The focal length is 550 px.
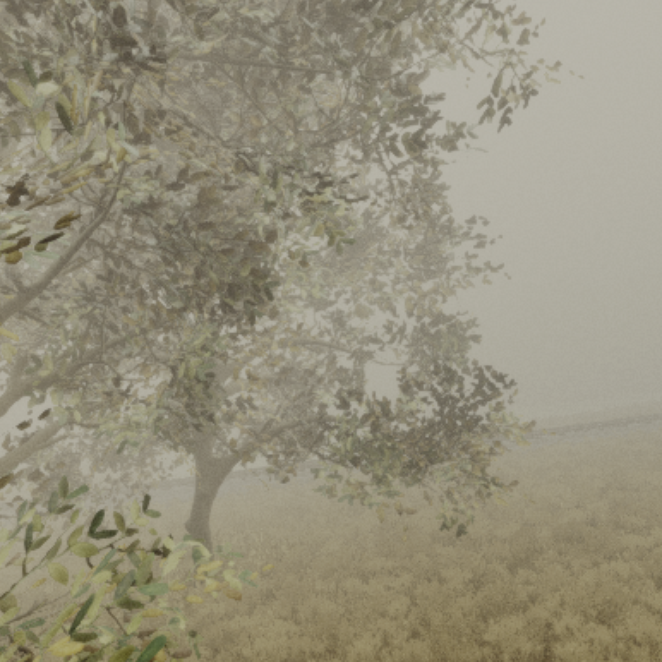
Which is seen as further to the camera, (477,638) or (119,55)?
(477,638)

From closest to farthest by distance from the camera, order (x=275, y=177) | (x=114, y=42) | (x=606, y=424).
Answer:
1. (x=114, y=42)
2. (x=275, y=177)
3. (x=606, y=424)

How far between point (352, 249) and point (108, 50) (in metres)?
7.76

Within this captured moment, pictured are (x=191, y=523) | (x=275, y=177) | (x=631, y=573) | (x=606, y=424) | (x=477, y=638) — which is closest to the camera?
(x=275, y=177)

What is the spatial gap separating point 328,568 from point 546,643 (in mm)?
4450

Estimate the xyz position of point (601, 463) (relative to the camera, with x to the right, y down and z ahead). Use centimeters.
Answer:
(996, 486, 2062)

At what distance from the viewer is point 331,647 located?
8.15 meters

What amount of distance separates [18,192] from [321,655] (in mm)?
7744

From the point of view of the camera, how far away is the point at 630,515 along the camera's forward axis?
12421 millimetres

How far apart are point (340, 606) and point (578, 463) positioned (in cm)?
1462

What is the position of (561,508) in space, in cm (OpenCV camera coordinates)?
(577, 442, 1405)

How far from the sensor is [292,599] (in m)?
10.5

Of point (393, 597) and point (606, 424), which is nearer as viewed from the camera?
point (393, 597)

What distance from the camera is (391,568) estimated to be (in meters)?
11.3

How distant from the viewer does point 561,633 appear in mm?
7706

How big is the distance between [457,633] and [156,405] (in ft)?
17.8

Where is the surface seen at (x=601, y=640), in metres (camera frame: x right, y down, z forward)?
(3.62, 4.13, 7.59)

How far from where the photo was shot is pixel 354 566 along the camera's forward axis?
11489 mm

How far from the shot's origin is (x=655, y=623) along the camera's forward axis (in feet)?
26.0

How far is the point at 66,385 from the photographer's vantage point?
23.2 ft

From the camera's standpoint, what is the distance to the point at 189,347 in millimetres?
6449

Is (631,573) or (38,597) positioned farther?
(38,597)

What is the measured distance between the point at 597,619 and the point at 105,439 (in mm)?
11393
